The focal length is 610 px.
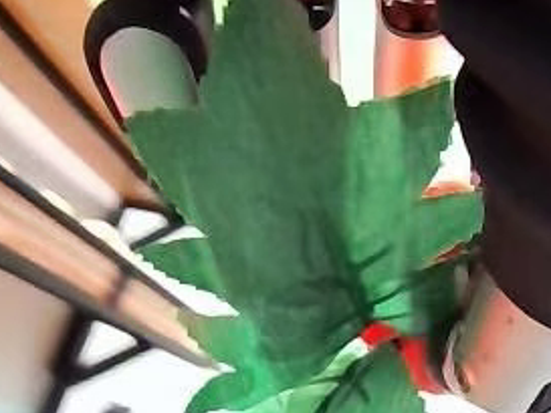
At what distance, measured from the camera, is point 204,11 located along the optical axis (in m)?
0.12

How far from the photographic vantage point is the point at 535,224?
7.4 cm

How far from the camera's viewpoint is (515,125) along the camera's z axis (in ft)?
0.25

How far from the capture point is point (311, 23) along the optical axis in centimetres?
12.6
